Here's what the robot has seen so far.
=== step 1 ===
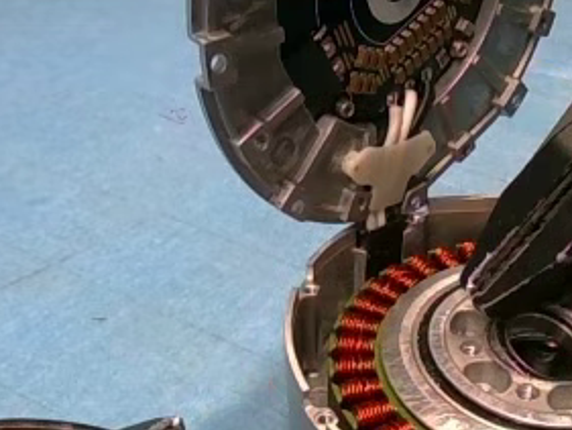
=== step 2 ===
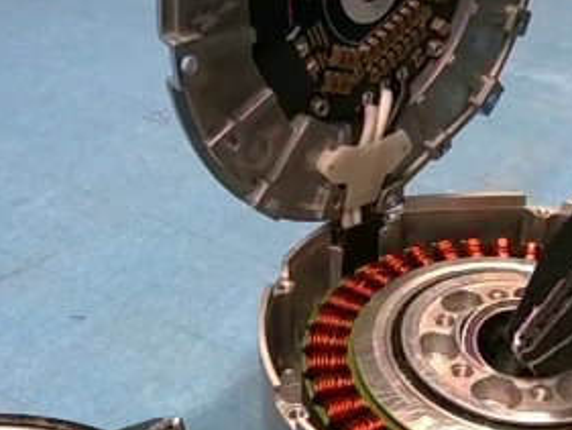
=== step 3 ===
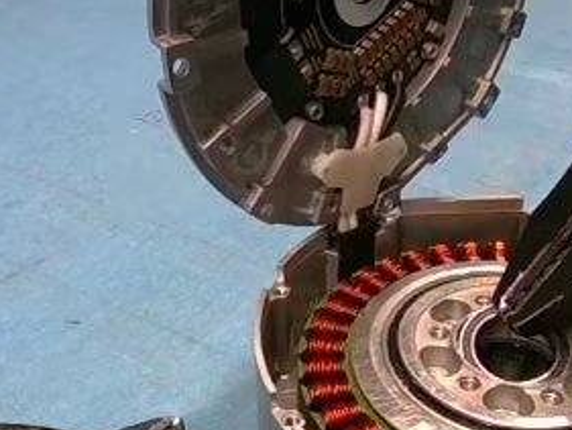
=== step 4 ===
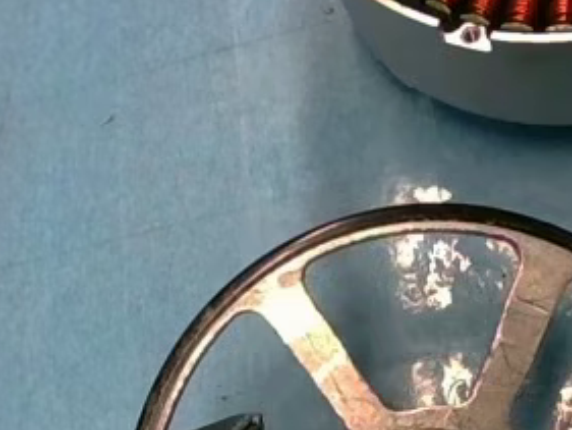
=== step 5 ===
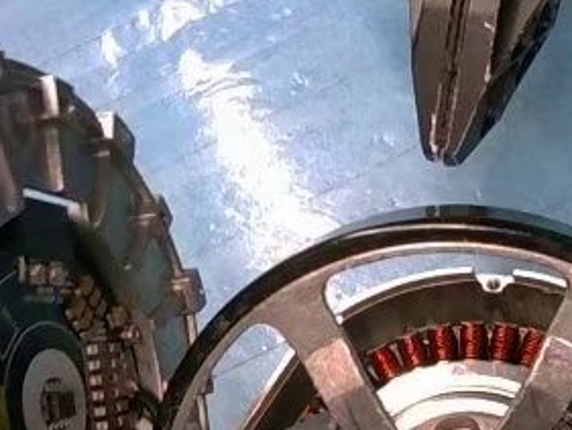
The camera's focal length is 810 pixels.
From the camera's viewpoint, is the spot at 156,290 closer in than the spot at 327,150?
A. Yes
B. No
A
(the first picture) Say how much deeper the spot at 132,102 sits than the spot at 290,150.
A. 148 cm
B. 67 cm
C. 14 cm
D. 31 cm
C
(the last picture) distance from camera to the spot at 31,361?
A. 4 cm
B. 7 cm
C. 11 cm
C
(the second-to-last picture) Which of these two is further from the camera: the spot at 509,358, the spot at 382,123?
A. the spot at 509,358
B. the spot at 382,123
B
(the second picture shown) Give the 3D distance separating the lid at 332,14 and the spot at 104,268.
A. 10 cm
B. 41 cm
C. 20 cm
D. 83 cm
A
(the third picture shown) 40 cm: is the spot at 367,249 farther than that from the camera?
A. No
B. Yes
A
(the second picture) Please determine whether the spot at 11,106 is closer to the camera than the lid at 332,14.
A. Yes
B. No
B
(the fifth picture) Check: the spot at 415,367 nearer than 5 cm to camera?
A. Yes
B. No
B
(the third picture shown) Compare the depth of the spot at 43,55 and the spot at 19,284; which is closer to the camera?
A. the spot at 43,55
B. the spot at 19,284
B
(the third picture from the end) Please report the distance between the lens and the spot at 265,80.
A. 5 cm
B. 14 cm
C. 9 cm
B
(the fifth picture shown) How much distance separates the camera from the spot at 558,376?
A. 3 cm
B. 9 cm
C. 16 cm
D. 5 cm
B
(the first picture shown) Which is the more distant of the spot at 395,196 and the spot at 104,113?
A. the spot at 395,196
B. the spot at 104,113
B
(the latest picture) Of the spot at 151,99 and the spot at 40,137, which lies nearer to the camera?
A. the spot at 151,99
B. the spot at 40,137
B
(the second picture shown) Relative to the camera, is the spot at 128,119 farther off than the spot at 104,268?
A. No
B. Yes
B
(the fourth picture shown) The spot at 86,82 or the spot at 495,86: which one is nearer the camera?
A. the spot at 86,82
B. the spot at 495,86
B
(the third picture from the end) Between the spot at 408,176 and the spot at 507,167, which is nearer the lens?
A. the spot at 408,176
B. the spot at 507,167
A
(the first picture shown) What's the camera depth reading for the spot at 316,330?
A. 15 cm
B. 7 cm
A
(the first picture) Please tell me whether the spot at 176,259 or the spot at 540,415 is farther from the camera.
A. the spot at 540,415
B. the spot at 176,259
B
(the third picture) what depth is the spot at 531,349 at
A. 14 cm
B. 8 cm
A
